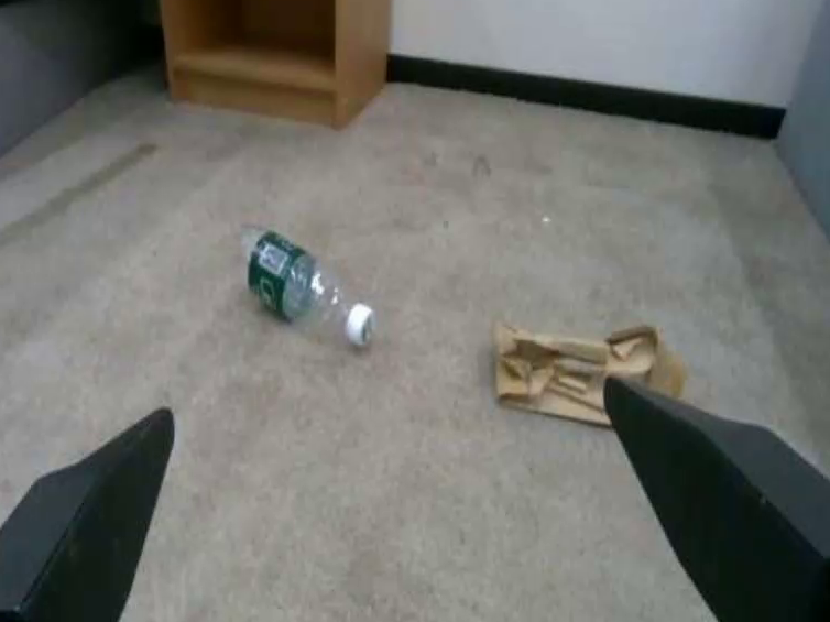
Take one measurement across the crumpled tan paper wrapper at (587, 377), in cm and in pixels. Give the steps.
Physical span ≈ 17.3 cm
Opposite edges: (494, 377), (685, 377)
Span in pixels = 685 − 494 = 191 px
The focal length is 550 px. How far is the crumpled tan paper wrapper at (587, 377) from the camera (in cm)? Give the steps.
Depth = focal length × physical span ÷ span in pixels = 550 × 17.3 ÷ 191 = 49.8 cm
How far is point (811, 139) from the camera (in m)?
0.90
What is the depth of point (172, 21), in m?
1.12
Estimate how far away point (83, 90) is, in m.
1.16
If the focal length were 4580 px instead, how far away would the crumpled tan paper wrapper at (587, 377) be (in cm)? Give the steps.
Depth = focal length × physical span ÷ span in pixels = 4580 × 17.3 ÷ 191 = 414.8 cm
